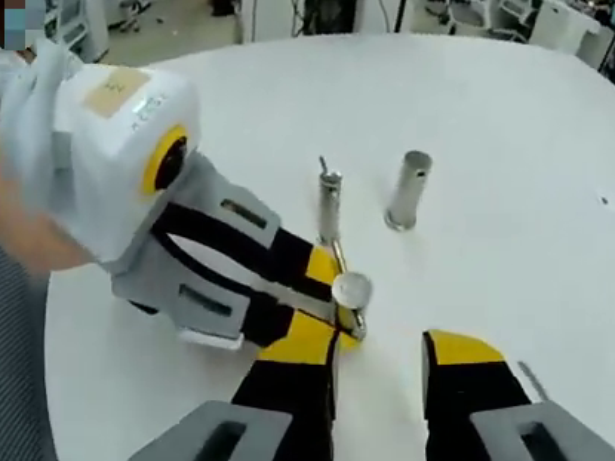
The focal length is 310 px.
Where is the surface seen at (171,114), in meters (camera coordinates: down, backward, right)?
(-0.036, -0.093, -0.047)

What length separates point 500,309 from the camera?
193mm

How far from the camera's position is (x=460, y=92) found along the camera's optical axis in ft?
1.217

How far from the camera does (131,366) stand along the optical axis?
0.583ft

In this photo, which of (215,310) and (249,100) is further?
(249,100)

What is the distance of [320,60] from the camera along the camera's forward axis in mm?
420

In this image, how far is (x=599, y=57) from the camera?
75.94 inches

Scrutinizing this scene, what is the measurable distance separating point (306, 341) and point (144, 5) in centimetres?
471.6

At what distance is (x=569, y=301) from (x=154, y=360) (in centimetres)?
31.5

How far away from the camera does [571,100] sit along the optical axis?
0.390m

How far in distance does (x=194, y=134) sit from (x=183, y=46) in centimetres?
285.3

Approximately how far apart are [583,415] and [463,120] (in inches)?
13.43

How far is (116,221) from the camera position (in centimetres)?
9.3

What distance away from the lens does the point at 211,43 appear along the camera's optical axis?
7.412 feet

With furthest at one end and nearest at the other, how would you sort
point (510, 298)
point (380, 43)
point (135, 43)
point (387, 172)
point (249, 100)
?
point (135, 43), point (380, 43), point (249, 100), point (387, 172), point (510, 298)

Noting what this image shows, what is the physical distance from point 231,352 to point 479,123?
1.178ft

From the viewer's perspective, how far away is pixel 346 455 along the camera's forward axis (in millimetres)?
147

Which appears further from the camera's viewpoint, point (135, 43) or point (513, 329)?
point (135, 43)

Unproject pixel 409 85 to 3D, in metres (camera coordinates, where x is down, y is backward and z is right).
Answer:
(-0.197, -0.377, 0.135)

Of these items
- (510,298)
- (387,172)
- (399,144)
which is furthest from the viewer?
(399,144)

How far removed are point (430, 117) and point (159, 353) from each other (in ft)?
1.174

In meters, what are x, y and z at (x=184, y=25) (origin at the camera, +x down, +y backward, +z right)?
(-2.079, -2.654, -1.431)

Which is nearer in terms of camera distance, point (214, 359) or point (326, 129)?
point (214, 359)
